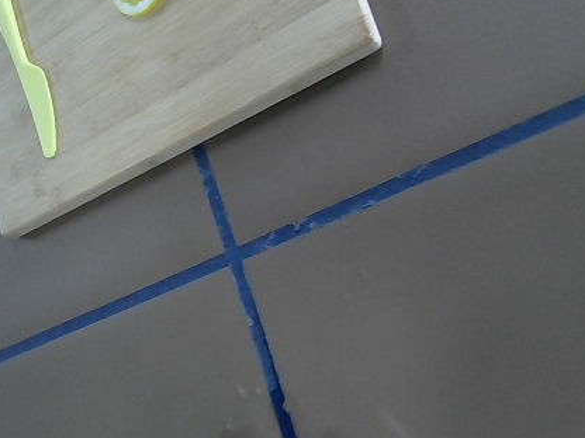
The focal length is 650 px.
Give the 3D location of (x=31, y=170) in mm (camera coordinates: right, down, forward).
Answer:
(-204, -38, 498)

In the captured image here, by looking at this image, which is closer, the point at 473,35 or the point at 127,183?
the point at 473,35

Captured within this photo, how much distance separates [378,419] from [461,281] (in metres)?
0.094

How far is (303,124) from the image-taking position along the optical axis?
1.376ft

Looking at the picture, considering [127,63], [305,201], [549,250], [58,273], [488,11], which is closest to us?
[549,250]

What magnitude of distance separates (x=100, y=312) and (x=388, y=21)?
28.7 cm

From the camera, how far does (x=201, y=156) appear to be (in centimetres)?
45.1

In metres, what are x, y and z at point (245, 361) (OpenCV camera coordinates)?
(-0.031, 0.094, 0.422)

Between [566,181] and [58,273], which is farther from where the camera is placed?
[58,273]

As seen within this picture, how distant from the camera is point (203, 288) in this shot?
17.35 inches

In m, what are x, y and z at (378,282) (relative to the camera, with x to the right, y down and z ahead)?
(0.051, 0.038, 0.389)

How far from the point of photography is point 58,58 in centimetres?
49.6

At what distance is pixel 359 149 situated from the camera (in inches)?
15.82

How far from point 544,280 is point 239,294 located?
7.30 inches

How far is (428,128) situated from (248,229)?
131 mm

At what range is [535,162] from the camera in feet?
1.176

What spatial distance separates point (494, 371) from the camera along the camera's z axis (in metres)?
0.357

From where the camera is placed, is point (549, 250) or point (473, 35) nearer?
point (549, 250)

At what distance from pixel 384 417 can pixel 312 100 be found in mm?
200

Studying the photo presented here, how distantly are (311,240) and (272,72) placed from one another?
4.30 inches

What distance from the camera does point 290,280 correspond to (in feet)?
1.356

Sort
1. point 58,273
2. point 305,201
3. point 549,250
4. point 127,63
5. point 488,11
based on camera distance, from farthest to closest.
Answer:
point 58,273 → point 127,63 → point 305,201 → point 488,11 → point 549,250

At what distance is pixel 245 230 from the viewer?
1.413ft
